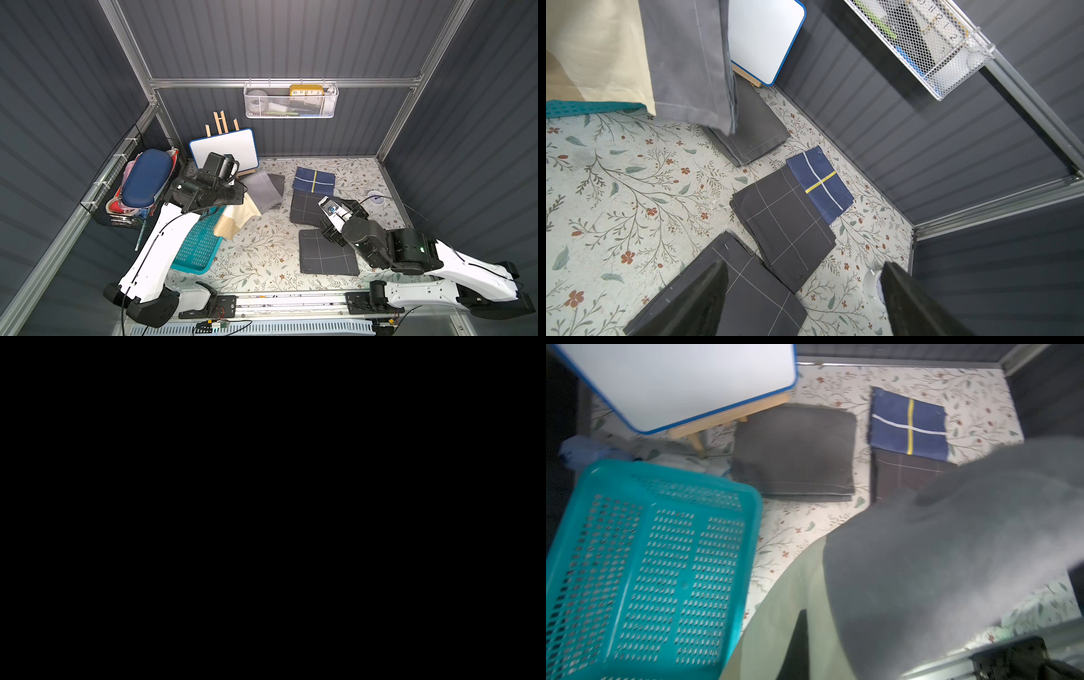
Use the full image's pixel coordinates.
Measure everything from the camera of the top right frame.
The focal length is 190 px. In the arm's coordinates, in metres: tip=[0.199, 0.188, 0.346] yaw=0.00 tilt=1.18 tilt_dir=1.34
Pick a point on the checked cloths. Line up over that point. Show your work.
Checked cloths: pixel (788, 221)
Spot straight below the gripper: (715, 306)
Gap right in the image ≈ 0.116 m
Gap up in the image ≈ 0.159 m
Image right, in the arm's axes = (cos(yaw), sin(yaw)) = (cos(0.00), sin(0.00)) = (1.000, 0.000)
Image up, in the arm's axes = (-sin(yaw), cos(yaw)) = (0.000, 1.000)
Move = gap right × image right + gap up × image up = 0.116 × (1.000, 0.000) + 0.159 × (0.000, 1.000) = (0.116, 0.159) m
New position = tip + move = (0.199, 0.188) + (0.116, 0.159) = (0.315, 0.347) m
Length of the move = √(0.116² + 0.159²) = 0.197 m
Lined up to begin with (within 0.02 m)? 0.197 ≥ 0.02, so no
